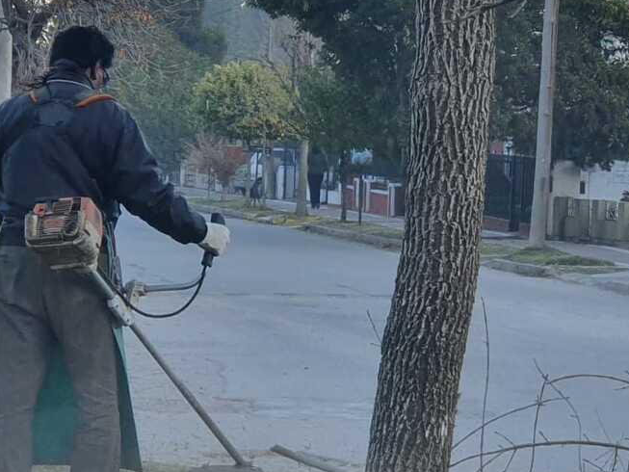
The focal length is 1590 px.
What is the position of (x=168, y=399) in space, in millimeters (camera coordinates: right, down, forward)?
(-1000, 1116, 10824)

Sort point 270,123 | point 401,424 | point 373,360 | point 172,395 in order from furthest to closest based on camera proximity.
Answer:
point 270,123
point 373,360
point 172,395
point 401,424

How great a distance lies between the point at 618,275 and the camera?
24.0 metres

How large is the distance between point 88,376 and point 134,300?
43cm

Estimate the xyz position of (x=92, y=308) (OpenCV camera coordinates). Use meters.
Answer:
(-0.79, 0.26, 5.69)

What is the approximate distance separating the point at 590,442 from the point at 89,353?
2.00m

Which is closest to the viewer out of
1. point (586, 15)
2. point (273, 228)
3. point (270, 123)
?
point (586, 15)

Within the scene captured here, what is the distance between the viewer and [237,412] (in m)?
10.3

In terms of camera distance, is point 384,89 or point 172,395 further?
point 384,89

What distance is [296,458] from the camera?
7.83 meters

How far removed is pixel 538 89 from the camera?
31.2 meters

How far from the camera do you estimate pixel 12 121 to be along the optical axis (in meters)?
5.84

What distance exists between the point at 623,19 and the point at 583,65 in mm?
1212

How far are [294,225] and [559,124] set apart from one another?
28.6 ft

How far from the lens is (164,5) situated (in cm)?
2041

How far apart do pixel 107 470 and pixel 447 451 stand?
4.08 feet

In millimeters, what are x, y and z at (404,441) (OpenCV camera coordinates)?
(295, 678, 5200)

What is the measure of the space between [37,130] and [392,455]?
1755mm

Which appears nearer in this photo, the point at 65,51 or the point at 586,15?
the point at 65,51

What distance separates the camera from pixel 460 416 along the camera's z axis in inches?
407

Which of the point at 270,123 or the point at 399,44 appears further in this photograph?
the point at 270,123

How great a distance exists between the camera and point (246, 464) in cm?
679

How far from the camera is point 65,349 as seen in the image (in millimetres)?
5681
